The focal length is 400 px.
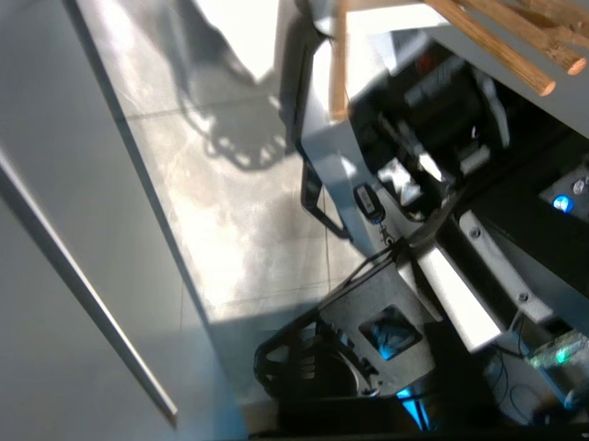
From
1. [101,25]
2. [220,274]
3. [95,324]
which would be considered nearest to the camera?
[95,324]

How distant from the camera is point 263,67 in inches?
30.73

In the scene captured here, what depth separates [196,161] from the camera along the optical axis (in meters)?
0.88

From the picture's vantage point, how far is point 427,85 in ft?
1.98

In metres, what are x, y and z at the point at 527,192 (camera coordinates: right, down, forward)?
(0.213, -0.026, 0.351)

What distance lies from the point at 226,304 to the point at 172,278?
35.1 centimetres

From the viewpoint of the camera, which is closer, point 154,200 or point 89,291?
point 89,291

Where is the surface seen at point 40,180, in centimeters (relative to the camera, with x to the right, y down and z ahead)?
(-26.8, -4.2, 43.8)

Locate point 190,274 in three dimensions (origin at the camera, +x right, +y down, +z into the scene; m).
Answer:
(-0.275, 0.144, 1.077)

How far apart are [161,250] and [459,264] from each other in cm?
60.4

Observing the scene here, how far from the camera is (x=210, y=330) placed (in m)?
1.25

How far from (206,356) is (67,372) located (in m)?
0.65

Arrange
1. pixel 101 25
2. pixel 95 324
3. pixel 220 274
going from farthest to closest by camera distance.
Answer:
pixel 220 274 > pixel 101 25 > pixel 95 324

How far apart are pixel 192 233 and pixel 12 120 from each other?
59.9 centimetres

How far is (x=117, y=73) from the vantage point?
0.75m

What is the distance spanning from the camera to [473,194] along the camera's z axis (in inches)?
15.98

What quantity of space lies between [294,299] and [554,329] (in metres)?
0.87

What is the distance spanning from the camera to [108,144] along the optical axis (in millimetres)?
671

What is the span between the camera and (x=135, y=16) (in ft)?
2.30

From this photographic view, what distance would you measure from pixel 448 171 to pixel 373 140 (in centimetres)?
17.0

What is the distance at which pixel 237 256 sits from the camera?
3.533 feet

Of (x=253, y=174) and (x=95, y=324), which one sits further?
(x=253, y=174)
